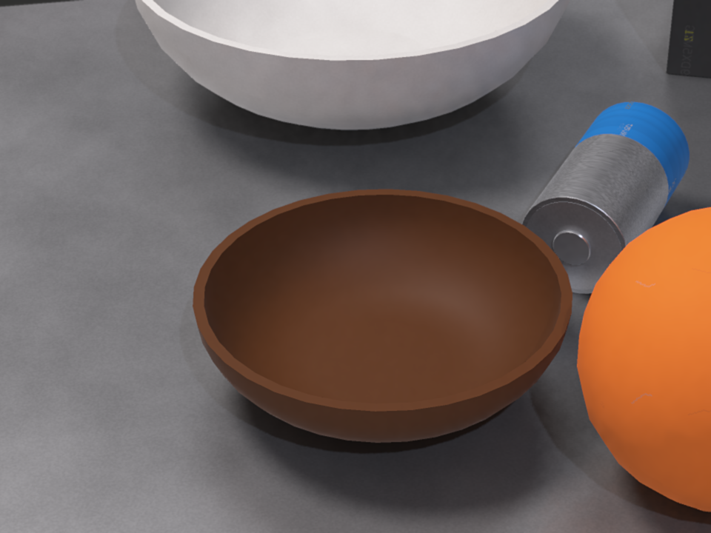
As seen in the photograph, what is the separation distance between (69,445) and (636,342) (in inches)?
6.10

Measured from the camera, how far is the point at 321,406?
1.430ft

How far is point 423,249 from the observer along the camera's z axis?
1.693 ft

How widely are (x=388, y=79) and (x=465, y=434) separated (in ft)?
0.427

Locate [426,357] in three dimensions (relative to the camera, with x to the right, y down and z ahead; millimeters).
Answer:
(20, 25, 490)

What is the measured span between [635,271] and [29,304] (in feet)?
0.625

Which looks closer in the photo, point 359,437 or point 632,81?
point 359,437

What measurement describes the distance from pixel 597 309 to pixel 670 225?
1.08 inches

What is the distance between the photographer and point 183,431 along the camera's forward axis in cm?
47.2

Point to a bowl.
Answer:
(382, 313)

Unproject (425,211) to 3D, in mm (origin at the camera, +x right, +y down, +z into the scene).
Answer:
(20, -16, 515)

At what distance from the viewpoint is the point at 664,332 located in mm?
407

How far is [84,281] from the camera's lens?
0.530 metres

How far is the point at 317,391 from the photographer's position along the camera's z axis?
0.479 metres

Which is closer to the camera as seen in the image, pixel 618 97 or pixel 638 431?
pixel 638 431

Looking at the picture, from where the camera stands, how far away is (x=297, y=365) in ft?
1.602

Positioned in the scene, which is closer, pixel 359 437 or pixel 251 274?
pixel 359 437

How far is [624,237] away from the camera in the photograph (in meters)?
0.504
